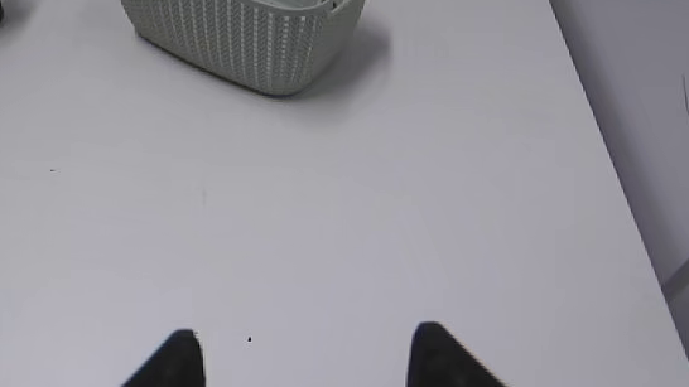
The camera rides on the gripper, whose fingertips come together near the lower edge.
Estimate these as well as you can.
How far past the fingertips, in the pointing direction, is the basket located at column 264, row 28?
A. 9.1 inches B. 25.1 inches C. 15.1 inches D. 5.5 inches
C
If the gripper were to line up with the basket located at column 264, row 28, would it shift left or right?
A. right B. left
B
